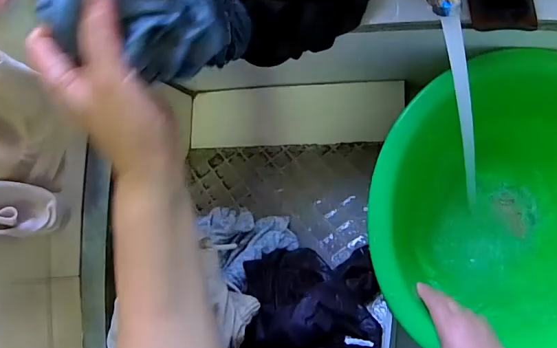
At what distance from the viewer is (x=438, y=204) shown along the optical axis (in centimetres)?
53.0

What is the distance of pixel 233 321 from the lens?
1.264 feet

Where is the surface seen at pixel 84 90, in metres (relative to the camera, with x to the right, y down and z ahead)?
(-0.113, -0.048, 0.224)

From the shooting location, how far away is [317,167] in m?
0.584

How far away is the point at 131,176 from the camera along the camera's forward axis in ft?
0.806

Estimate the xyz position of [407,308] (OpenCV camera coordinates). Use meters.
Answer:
(0.138, 0.147, 0.427)

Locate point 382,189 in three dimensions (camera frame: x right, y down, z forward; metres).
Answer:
(0.111, 0.017, 0.443)

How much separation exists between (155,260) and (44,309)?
29.4 cm

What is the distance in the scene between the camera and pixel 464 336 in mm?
380

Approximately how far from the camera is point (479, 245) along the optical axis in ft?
1.673

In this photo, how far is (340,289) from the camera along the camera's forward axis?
407 mm

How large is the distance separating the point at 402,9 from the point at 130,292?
362mm

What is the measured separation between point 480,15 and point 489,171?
0.764ft

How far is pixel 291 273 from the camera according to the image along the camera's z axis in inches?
17.54

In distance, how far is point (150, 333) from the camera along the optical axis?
263 mm
